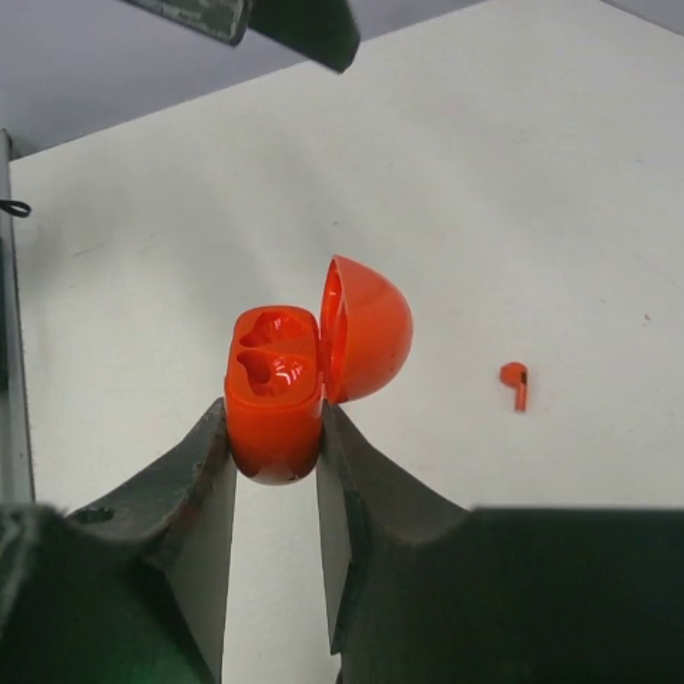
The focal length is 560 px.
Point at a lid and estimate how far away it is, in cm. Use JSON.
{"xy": [364, 319], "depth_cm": 10.7}
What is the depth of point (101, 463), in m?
0.356
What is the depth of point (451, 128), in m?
0.524
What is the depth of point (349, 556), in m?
0.077
